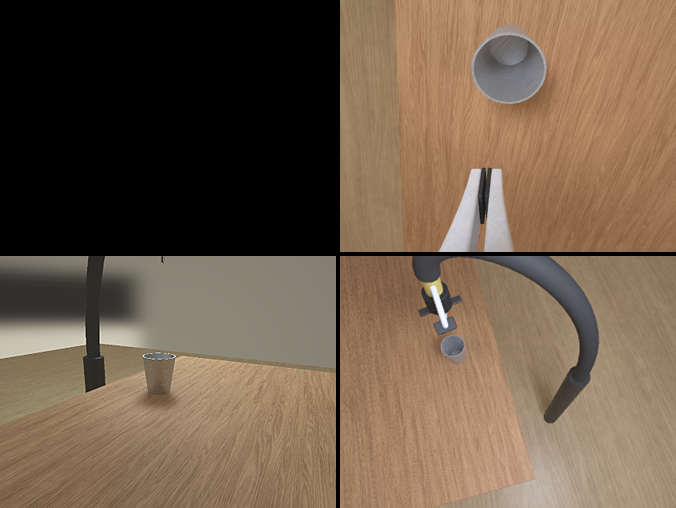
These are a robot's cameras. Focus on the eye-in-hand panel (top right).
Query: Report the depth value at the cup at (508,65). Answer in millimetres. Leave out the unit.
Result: 442
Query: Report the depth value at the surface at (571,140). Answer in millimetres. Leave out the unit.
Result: 525
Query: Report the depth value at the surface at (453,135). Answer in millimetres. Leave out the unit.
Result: 520
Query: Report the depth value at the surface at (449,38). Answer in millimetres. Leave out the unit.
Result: 426
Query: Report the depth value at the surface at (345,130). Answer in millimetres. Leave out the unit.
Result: 1406
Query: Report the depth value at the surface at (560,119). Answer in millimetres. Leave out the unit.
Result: 501
